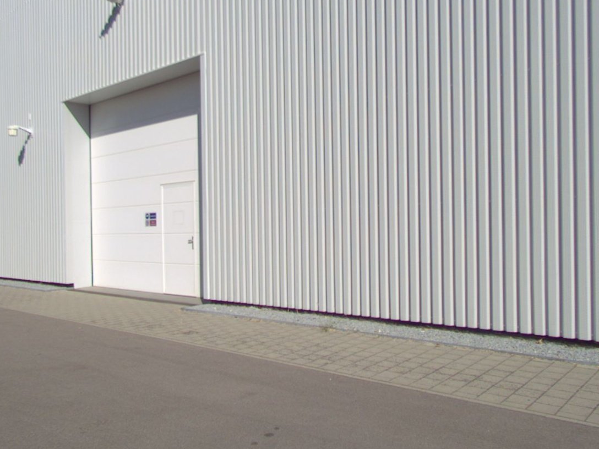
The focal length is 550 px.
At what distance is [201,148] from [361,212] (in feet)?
14.3

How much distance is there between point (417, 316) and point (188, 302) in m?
5.04

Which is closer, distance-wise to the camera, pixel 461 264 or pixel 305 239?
pixel 461 264

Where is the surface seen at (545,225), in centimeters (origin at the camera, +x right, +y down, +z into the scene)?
(264, 2, 603)

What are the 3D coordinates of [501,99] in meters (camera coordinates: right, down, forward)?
(2.28, -1.38, 6.32)

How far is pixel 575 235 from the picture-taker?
5838mm

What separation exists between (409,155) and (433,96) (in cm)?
75

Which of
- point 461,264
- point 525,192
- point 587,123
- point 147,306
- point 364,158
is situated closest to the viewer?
point 587,123

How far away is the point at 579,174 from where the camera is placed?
230 inches

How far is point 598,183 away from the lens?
18.9ft

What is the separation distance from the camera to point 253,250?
8.81 m

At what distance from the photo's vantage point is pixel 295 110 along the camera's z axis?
822 centimetres

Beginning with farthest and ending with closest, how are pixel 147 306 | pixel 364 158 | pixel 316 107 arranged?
pixel 147 306 → pixel 316 107 → pixel 364 158

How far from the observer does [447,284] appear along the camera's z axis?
6.76m

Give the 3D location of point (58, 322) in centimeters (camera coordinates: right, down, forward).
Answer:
(-376, 148, 840)

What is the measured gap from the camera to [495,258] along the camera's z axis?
641 cm

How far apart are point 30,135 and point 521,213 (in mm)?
12342

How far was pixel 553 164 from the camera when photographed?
5.97m

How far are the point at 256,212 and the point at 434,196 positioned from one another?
3037 mm

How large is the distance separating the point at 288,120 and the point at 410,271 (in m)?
2.92

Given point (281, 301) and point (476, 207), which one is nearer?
point (476, 207)

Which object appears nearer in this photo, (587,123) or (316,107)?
(587,123)

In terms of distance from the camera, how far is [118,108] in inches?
491
